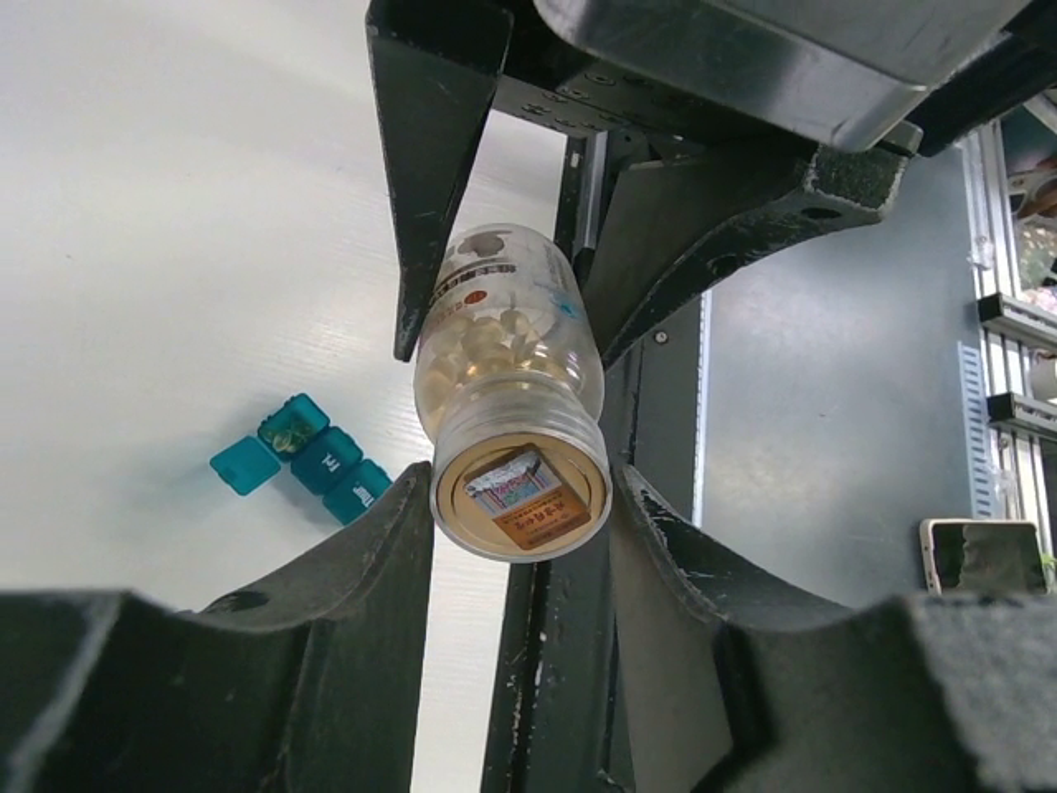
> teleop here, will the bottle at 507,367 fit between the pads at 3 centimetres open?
no
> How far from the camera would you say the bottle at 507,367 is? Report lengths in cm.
approx. 15.6 centimetres
